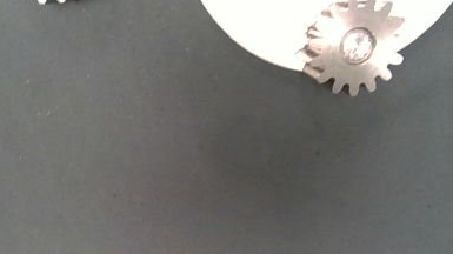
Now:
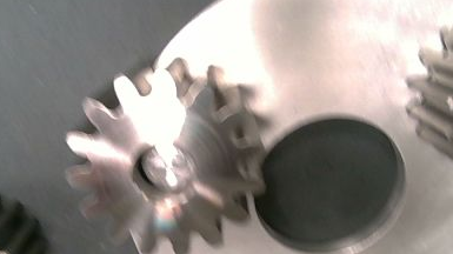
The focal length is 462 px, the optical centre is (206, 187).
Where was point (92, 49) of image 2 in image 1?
out of view
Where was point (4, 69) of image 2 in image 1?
out of view
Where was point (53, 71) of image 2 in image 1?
out of view
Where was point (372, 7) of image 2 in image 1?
out of view
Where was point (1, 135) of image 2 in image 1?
out of view
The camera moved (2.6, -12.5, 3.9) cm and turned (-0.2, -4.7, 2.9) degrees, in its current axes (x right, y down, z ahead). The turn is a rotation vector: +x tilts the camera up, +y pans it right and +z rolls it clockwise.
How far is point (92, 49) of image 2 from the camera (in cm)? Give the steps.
In image 1: out of view, so can't triangulate
Estimated depth ~ 14.3 cm
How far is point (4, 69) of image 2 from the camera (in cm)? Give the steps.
In image 1: out of view, so can't triangulate
Estimated depth ~ 14.5 cm
